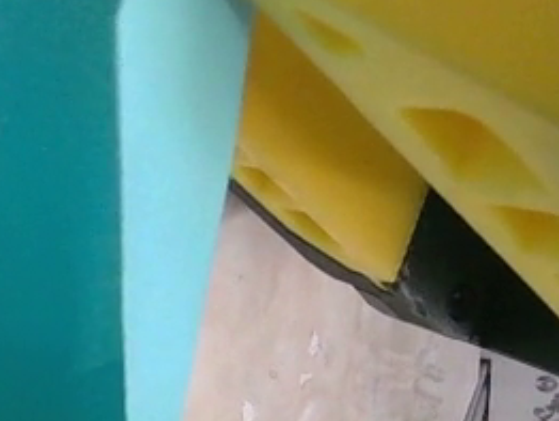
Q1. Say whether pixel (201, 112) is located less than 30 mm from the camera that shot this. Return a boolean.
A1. false

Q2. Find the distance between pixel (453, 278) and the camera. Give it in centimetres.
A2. 13.1 cm

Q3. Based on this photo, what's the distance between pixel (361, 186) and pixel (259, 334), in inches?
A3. 2.5 in

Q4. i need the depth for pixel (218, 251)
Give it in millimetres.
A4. 151 mm

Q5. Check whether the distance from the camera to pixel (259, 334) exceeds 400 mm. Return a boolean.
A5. false

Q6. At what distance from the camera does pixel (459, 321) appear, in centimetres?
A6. 13.3 cm

